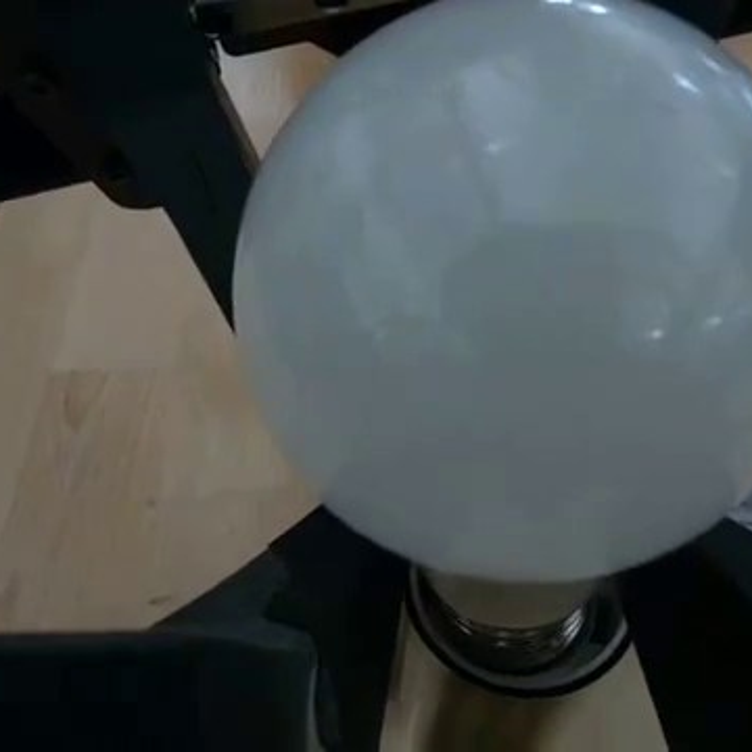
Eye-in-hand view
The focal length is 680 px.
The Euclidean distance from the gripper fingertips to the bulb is 6.1 centimeters.
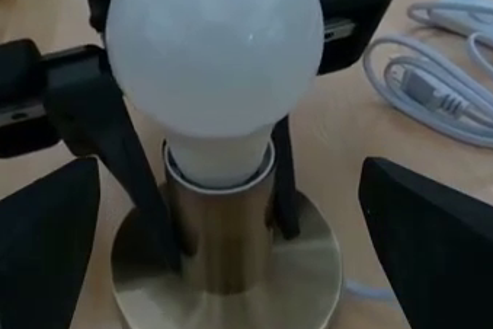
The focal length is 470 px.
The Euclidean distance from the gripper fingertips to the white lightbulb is 3.6 centimeters.
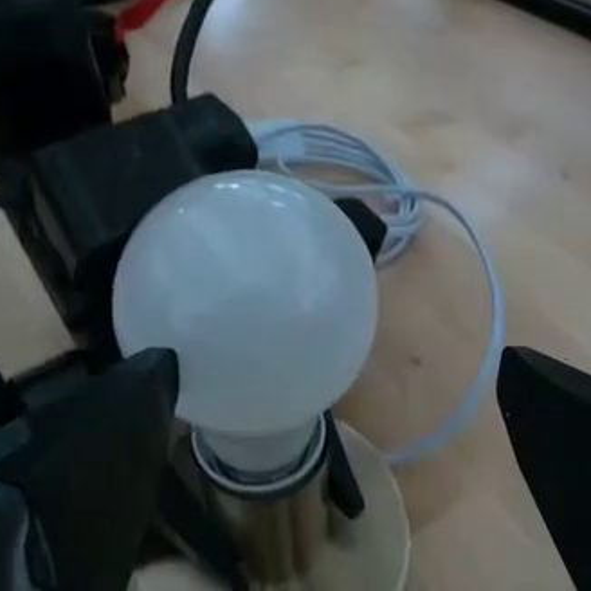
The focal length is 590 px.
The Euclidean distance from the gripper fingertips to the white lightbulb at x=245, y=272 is 2.5 centimeters.
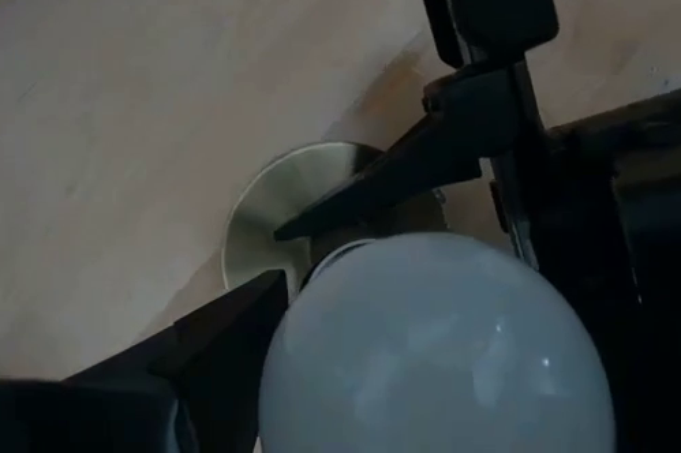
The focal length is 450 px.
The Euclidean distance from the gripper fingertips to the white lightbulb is 4.8 centimeters.
